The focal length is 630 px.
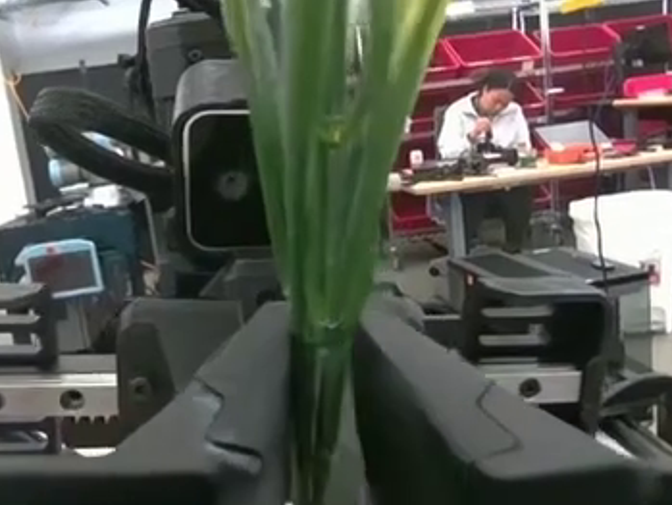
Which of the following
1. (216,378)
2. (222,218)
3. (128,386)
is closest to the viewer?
(216,378)

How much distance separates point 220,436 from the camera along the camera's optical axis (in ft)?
0.200

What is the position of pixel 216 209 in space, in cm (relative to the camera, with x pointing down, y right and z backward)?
(-1.2, -3.4, -17.1)

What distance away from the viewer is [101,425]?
156 millimetres

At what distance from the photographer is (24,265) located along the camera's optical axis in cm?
241.9

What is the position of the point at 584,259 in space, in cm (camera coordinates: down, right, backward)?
(2.1, 89.1, -237.2)

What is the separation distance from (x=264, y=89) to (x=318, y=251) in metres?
0.026

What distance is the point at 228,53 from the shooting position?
0.677ft

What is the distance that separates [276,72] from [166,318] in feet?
0.226

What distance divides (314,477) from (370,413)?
0.60 inches

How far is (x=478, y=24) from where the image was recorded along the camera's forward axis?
4469 millimetres

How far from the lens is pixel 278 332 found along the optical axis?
0.295 ft

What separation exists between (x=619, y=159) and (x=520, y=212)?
1.702 feet

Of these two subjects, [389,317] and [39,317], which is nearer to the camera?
[389,317]

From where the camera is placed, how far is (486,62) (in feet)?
13.271

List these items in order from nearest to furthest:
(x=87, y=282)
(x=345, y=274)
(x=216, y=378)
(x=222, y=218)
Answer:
(x=216, y=378), (x=345, y=274), (x=222, y=218), (x=87, y=282)

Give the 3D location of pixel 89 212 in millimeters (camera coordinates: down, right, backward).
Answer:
(-162, -1024, -2483)

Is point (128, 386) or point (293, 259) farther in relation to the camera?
point (128, 386)

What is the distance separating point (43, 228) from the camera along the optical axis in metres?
2.451

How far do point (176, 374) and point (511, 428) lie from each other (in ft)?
0.282

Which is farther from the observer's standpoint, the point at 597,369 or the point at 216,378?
the point at 597,369

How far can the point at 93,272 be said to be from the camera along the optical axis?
8.135 feet

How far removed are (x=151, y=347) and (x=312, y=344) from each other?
5.4 cm
